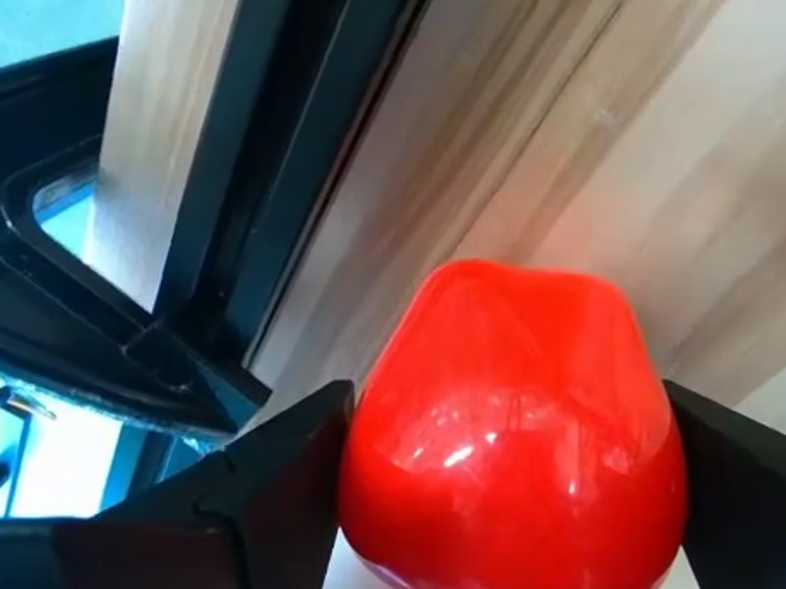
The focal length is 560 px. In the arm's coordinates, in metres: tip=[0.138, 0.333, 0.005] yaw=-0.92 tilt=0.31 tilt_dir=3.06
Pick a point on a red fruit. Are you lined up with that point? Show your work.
Red fruit: at (512, 481)
Where the gripper would land: (513, 410)
Error right in the picture ≈ 0.004 m
Error up in the picture ≈ 0.016 m, after correcting for the viewing angle (in raw pixels, the point is below the landing spot)
Picture right, in the arm's axes = (cos(yaw), sin(yaw)) = (cos(-0.92), sin(-0.92)) = (0.606, -0.796)
Picture up, in the arm's axes = (-sin(yaw), cos(yaw)) = (0.796, 0.606)
Move = error right × picture right + error up × picture up = 0.004 × (0.606, -0.796) + 0.016 × (0.796, 0.606) = (0.015, 0.007) m
Target = tip + move = (0.138, 0.333) + (0.015, 0.007) = (0.153, 0.340) m
Distance to move = √(0.015² + 0.007²) = 0.017 m
Lined up (within 0.02 m)? 0.017 < 0.02, so yes
